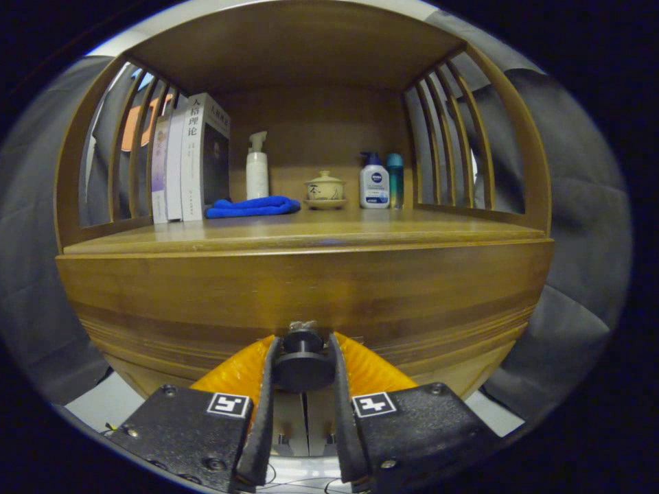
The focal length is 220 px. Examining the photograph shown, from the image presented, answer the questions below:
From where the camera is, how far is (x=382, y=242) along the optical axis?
13.2 centimetres

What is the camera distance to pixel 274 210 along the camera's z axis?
33.4cm

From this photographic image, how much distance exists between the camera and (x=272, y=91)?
1.386 feet

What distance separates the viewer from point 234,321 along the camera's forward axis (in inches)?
4.97

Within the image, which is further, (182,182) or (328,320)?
(182,182)

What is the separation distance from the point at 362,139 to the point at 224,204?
1.290 feet

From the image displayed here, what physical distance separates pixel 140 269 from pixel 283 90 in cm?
58.2

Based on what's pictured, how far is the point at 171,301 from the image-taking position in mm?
118

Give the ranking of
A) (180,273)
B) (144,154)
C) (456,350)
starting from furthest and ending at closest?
(144,154), (456,350), (180,273)

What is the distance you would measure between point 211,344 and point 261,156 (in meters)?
0.422

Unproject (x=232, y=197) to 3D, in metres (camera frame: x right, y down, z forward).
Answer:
(-0.230, -0.139, 0.482)

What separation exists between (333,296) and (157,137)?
0.438 m

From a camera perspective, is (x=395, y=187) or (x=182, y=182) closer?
(x=182, y=182)

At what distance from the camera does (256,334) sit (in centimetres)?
13.0

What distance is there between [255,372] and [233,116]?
2.041 feet

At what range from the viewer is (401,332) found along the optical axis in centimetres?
14.1

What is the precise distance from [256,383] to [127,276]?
0.423ft

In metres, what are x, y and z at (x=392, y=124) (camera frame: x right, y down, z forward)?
(0.179, -0.379, 0.493)

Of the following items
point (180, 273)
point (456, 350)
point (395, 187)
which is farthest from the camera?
point (395, 187)

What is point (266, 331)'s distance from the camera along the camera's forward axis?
13.0cm

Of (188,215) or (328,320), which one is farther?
(188,215)

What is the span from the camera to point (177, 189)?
0.983 feet

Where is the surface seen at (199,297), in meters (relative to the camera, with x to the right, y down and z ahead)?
(-0.083, 0.037, 0.120)
